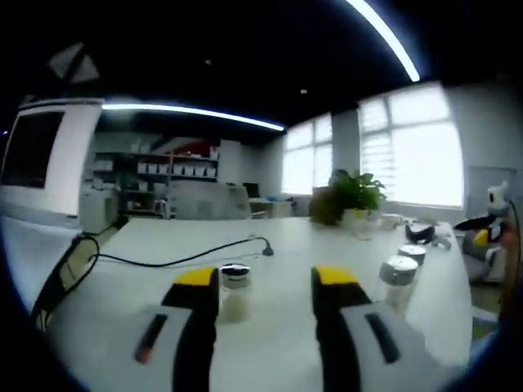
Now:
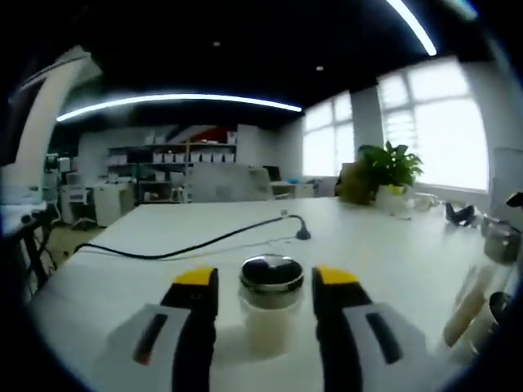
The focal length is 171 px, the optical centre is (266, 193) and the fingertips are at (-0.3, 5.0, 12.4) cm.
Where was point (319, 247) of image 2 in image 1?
[285, 261]
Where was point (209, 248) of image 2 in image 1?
[198, 260]
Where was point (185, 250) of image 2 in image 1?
[178, 261]
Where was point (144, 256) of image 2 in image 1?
[144, 264]
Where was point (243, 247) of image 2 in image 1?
[223, 260]
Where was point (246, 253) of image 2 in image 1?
[225, 263]
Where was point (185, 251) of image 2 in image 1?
[179, 262]
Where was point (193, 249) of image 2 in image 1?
[185, 260]
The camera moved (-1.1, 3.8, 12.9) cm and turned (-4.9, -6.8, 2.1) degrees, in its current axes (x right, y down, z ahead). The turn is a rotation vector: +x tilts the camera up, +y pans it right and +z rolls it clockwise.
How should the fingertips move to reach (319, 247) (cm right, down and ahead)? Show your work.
In image 1: (285, 261)
Lens distortion: too large to triangulate
Estimated depth ~ 34.7 cm
Right of the camera ~ 11.5 cm
Down from the camera ~ 11.6 cm
From the fingertips = (right, down, depth) - fingertips = (11.5, 11.6, 34.7) - (-0.3, 5.0, 12.4) = (11.8, 6.6, 22.3) cm
Is that point where the fingertips would close? no
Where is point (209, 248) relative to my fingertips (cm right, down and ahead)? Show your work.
In image 1: (198, 260)
Lens distortion: too large to triangulate
Estimated depth ~ 32.2 cm
Right of the camera ~ -11.5 cm
Down from the camera ~ 11.2 cm
From the fingertips = (right, down, depth) - fingertips = (-11.5, 11.2, 32.2) - (-0.3, 5.0, 12.4) = (-11.2, 6.2, 19.8) cm
Is that point where the fingertips would close? no
